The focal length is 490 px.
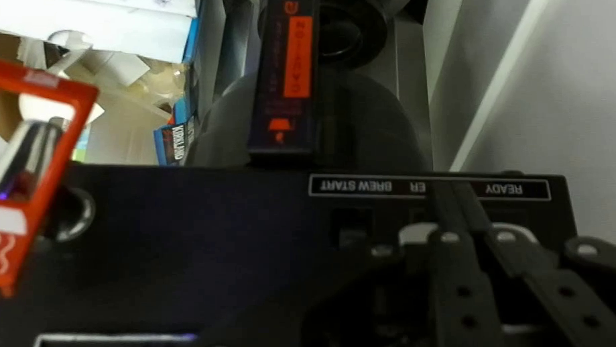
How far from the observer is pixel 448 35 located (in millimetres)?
593

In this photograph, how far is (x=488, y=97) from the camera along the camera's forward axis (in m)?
0.458

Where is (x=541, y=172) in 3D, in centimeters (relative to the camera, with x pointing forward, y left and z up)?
(36.2, -17.9, 0.0)

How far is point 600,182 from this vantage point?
28.0 centimetres

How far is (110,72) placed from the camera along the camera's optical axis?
64.7 centimetres

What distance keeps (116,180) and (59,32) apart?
367mm

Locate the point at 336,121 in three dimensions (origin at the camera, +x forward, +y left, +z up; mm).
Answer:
(251, -15, 27)

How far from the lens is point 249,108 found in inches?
9.37

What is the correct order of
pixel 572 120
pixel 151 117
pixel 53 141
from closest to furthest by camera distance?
pixel 53 141 → pixel 572 120 → pixel 151 117

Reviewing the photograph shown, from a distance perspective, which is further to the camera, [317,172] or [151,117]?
[151,117]

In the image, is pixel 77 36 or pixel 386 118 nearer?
pixel 386 118

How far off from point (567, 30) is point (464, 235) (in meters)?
0.256

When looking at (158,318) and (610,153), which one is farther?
(610,153)

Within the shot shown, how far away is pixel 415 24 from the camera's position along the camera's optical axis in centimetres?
51.7

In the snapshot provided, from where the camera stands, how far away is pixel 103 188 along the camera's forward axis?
18.4 centimetres

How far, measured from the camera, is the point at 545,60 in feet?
1.142

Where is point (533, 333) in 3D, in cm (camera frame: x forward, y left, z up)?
(9.2, -4.4, -3.1)

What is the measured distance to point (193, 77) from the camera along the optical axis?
520 mm

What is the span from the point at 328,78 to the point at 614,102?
164mm

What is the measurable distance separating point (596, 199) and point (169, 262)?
251mm

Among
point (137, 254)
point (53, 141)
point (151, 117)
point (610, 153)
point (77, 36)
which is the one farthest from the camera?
point (151, 117)

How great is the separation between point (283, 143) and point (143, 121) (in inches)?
20.31

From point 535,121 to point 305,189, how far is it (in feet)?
0.868
